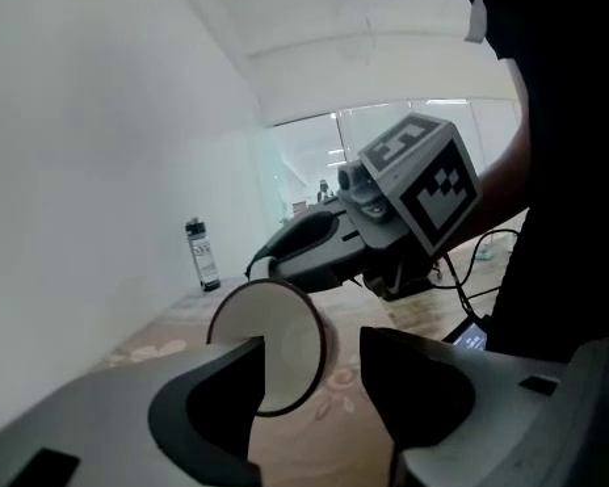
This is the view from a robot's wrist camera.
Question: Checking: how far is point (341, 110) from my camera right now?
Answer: 2.67 m

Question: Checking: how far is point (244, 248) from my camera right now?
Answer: 1.29 m

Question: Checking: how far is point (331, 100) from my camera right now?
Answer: 2.58 m

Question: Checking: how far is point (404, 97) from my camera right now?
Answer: 2.49 m

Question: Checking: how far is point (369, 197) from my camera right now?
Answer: 0.14 m

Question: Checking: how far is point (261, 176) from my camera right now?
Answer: 1.93 m

